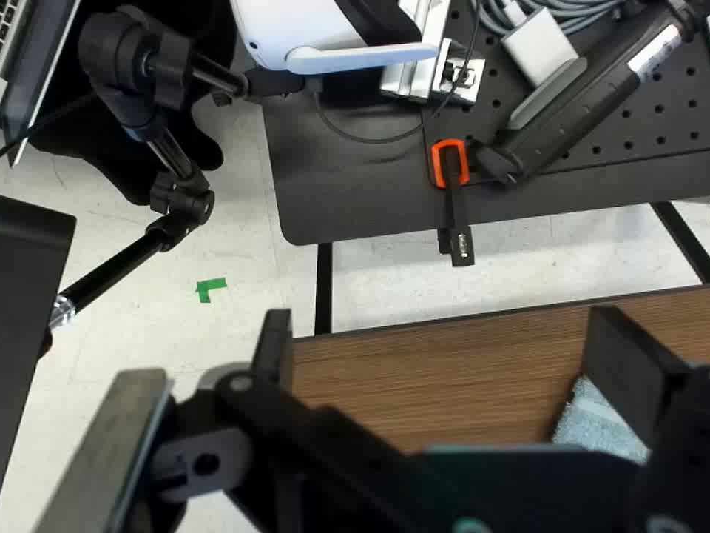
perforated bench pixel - (x=359, y=197)
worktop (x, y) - (x=425, y=389)
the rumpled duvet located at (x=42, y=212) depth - Not visible
